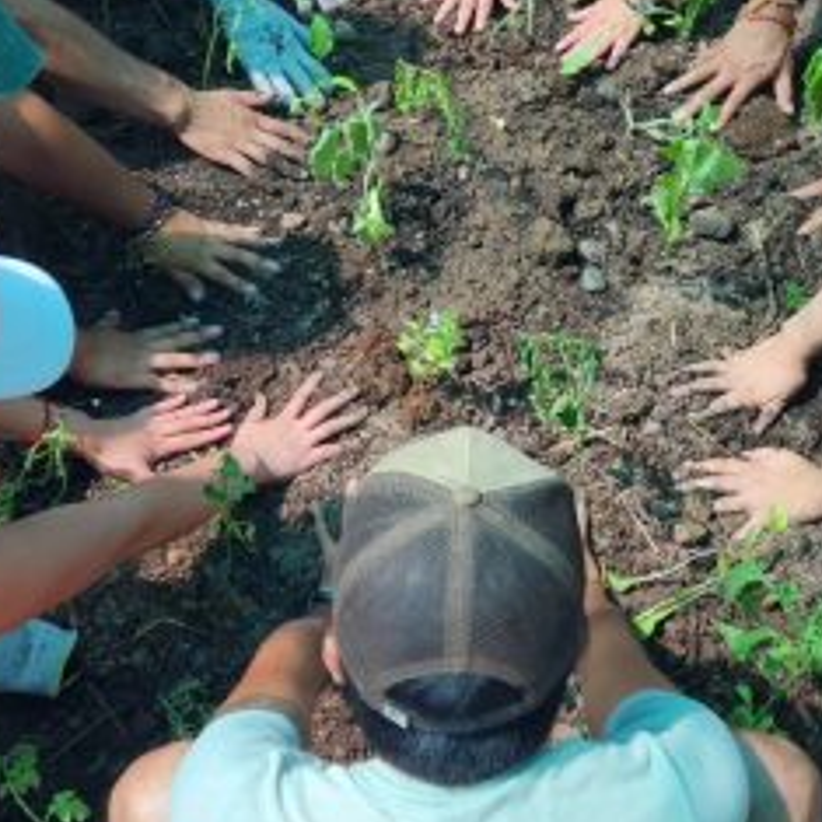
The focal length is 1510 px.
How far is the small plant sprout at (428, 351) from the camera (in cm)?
256.6
